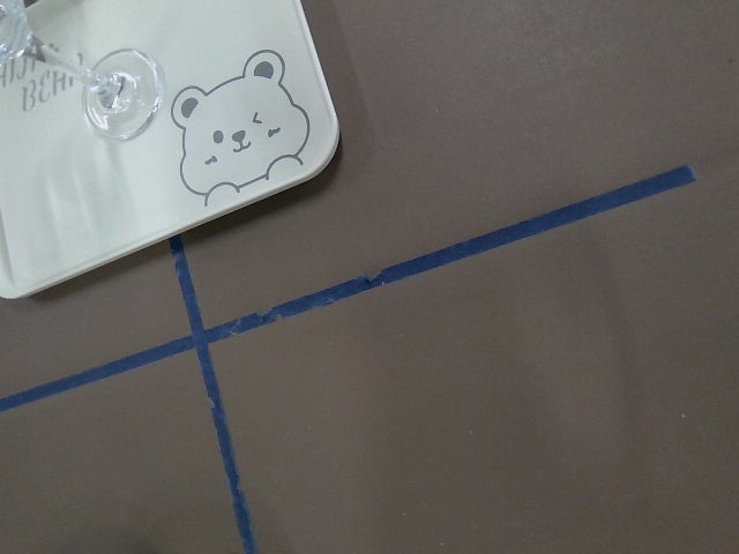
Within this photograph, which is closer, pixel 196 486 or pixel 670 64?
pixel 670 64

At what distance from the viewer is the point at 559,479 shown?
303mm

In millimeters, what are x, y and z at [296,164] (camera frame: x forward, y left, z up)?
(359, 50, 75)

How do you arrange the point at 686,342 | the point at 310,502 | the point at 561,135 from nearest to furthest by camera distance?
1. the point at 686,342
2. the point at 561,135
3. the point at 310,502

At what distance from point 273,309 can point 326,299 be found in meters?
0.039

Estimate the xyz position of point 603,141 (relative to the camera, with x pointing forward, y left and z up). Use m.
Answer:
(0.308, -0.134, 0.077)

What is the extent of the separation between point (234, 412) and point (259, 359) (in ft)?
0.132

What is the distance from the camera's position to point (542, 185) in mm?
316

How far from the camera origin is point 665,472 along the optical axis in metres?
0.288

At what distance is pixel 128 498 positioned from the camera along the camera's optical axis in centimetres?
38.1

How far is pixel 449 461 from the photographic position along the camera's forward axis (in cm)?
32.1

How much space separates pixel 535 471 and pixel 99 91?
0.394m

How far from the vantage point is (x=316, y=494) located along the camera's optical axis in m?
0.342

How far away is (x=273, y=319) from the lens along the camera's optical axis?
35.9 centimetres

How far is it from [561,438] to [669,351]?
76mm

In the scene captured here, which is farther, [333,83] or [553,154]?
[333,83]

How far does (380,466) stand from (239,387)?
109mm

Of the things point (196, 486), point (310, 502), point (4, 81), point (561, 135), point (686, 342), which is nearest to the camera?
point (686, 342)

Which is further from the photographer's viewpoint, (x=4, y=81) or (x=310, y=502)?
(x=4, y=81)

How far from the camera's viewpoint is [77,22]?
1.388ft

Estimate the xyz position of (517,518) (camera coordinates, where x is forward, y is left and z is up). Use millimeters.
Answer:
(308, -85, -141)

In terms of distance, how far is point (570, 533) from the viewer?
29.9 centimetres

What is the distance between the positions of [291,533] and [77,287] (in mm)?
242
